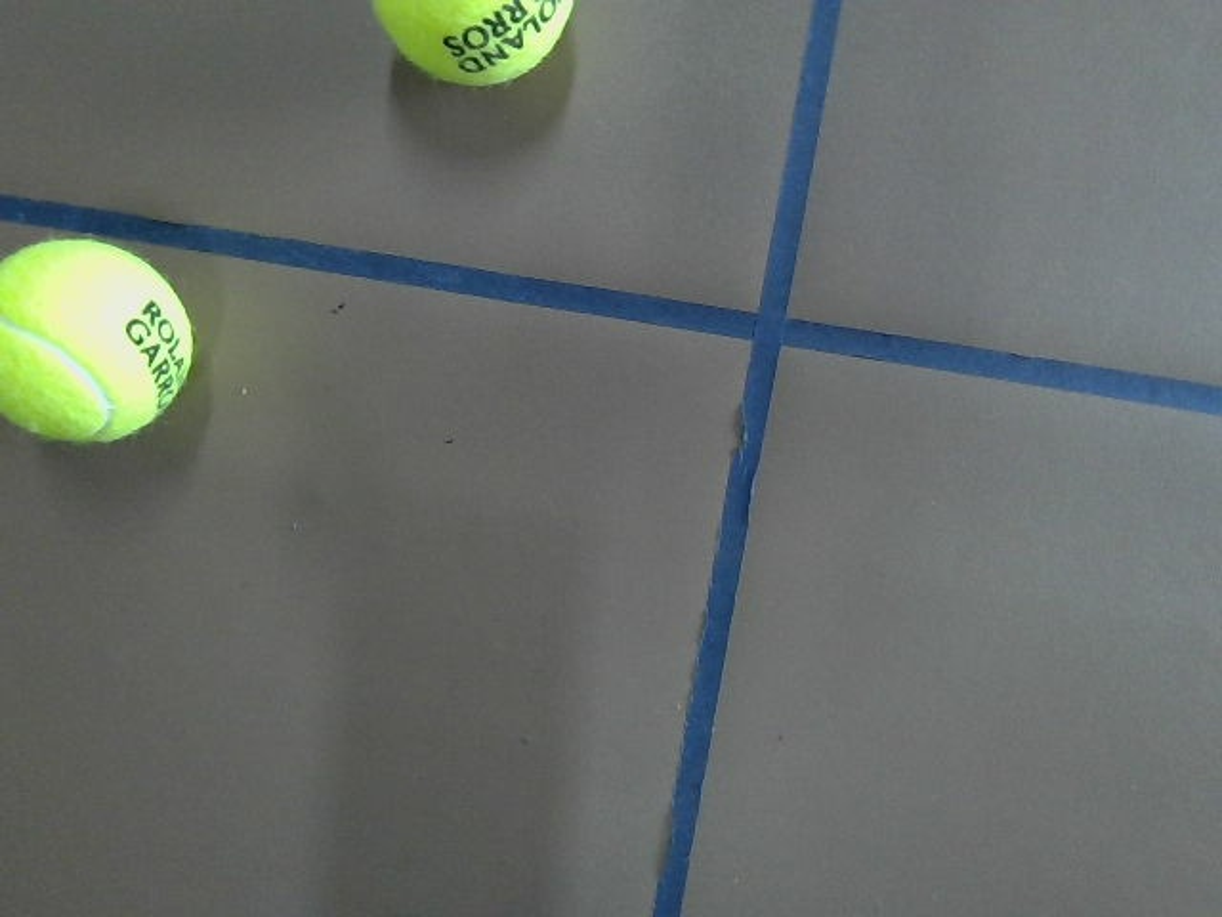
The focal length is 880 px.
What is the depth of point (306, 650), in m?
0.334
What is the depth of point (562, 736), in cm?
32.9
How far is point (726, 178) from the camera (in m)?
0.321
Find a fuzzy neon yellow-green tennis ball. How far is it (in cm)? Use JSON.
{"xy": [96, 329], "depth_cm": 27.9}
